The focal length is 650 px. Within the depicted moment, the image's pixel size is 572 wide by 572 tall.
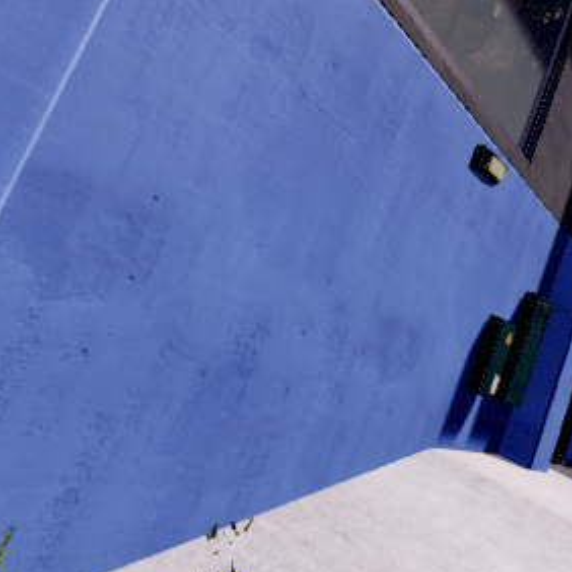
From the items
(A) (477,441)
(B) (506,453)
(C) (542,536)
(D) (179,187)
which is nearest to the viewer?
(D) (179,187)

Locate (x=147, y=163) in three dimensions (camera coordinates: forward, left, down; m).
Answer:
(3.85, 0.83, -0.75)

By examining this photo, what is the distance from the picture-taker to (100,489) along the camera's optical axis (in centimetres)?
446

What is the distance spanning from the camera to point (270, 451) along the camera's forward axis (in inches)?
226

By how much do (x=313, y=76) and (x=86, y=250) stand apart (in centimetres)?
210

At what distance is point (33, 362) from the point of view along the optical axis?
3.77 meters

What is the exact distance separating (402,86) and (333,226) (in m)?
1.43

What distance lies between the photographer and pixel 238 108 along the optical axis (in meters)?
4.23

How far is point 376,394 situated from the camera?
6.85m

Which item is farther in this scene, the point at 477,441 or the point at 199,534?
the point at 477,441

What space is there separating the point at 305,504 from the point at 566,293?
5958 millimetres

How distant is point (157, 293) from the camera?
4.26m

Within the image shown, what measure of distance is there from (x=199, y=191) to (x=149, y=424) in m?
1.58

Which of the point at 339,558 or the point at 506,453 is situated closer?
the point at 339,558

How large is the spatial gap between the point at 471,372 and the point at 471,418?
32.5 inches

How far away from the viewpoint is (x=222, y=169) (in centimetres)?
431

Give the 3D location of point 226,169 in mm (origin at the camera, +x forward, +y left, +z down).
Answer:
(4336, 401, -800)

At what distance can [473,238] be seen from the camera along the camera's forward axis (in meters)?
7.56

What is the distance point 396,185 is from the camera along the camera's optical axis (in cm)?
598

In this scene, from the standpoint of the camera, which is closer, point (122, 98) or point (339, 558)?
point (122, 98)

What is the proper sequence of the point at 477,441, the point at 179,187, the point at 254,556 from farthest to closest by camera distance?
the point at 477,441
the point at 254,556
the point at 179,187

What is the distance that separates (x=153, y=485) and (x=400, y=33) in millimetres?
4000

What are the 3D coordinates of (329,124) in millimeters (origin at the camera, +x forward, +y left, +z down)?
(4983, -347, -1283)
